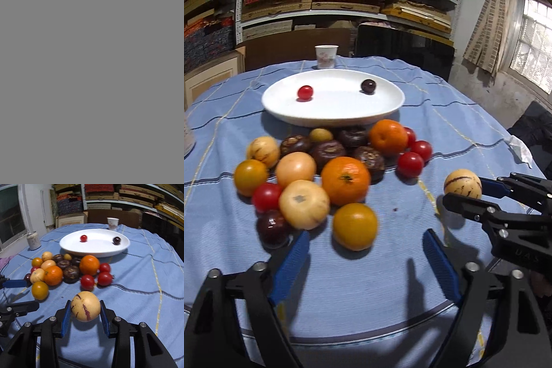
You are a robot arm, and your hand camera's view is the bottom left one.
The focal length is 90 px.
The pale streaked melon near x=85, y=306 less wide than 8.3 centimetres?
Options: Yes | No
Yes
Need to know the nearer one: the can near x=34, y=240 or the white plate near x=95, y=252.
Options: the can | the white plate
the white plate
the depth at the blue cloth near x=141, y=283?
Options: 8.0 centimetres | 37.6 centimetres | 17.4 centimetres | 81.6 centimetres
17.4 centimetres
